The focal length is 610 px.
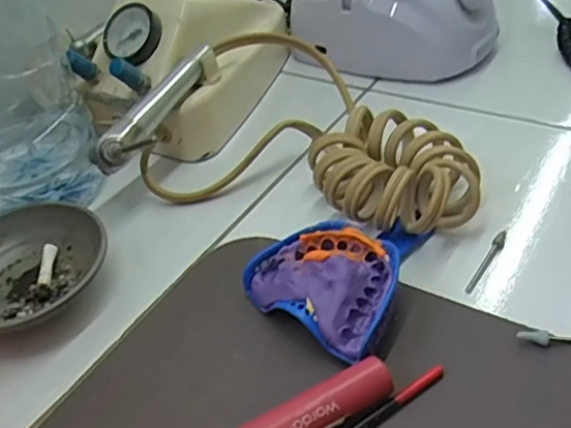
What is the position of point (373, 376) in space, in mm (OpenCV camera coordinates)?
(35, 65, 242)

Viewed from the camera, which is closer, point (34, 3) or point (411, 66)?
point (411, 66)

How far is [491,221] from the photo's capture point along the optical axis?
0.33 metres

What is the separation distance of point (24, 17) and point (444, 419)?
1.553 ft

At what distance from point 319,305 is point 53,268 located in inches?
5.92

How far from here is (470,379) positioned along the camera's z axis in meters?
0.25

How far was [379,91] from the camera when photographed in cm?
44.6

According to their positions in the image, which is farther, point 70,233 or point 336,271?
point 70,233

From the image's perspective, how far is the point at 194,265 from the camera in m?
0.33

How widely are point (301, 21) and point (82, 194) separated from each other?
0.700 ft

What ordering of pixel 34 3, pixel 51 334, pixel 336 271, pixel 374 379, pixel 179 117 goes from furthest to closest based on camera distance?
pixel 34 3 → pixel 179 117 → pixel 51 334 → pixel 336 271 → pixel 374 379

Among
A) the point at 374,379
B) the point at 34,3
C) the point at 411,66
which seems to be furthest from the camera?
the point at 34,3

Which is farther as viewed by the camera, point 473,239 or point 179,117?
point 179,117

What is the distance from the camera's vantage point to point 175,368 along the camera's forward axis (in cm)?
27.6

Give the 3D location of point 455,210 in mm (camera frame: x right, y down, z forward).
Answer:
(91, -2, 327)

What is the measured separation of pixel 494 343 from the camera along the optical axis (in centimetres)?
26.2

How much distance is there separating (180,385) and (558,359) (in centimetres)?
16.1

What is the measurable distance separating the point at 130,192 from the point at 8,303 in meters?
0.10

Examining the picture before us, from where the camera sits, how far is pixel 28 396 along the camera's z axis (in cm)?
29.3

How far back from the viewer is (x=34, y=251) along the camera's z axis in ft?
1.11

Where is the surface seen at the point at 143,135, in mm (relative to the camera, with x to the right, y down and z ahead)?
(-82, -45, 350)

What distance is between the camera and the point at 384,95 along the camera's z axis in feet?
1.46

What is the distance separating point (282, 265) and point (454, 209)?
0.328 ft
